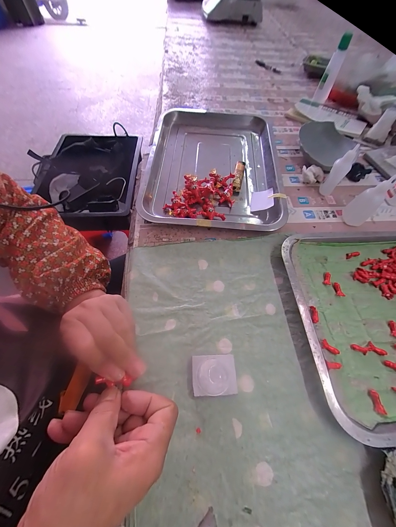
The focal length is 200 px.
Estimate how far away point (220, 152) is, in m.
0.404
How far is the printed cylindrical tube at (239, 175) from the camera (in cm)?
41.0
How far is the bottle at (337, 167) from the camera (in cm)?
36.9
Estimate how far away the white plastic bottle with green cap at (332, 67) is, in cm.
53.8
